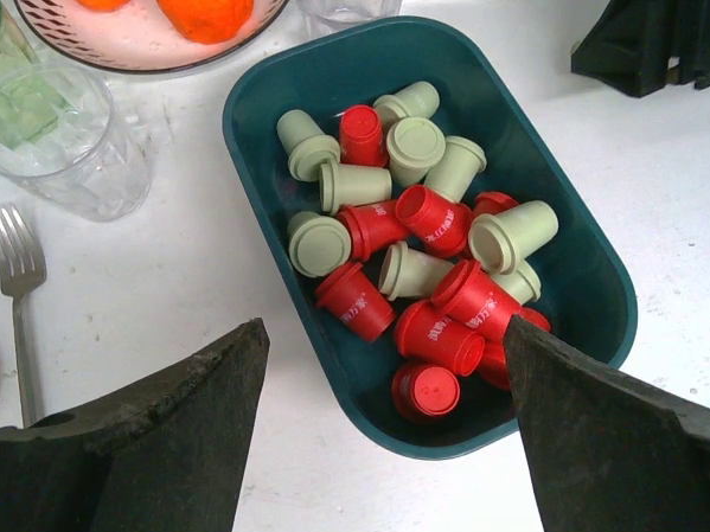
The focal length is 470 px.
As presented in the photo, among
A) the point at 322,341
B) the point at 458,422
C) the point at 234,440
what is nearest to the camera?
the point at 234,440

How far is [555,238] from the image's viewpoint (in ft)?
0.901

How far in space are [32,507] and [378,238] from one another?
0.778ft

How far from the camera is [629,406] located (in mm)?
78

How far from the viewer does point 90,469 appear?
62mm

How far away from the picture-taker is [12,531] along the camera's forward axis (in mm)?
50

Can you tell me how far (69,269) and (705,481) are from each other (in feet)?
1.080

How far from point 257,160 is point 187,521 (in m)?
0.248

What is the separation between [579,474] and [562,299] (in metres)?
0.209

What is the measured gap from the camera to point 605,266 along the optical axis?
0.805 ft

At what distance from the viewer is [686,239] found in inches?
12.49

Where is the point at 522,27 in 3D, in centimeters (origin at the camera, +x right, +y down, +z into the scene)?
(13.5, -19.3, 37.1)

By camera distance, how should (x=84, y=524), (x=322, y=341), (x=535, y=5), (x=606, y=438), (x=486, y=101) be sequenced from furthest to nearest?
(x=535, y=5)
(x=486, y=101)
(x=322, y=341)
(x=606, y=438)
(x=84, y=524)

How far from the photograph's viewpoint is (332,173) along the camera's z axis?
0.287m

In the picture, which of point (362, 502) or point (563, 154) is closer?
point (362, 502)

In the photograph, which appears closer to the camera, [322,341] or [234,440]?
[234,440]

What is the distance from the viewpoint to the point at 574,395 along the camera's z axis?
0.098 metres

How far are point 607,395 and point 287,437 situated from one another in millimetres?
217

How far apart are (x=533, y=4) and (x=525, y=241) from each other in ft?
0.805

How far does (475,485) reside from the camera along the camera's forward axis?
264mm

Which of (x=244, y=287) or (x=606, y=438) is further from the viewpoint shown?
(x=244, y=287)

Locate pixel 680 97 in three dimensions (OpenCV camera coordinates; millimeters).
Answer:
(253, -130, 354)

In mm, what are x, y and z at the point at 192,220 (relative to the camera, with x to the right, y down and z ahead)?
(-108, -30, 309)
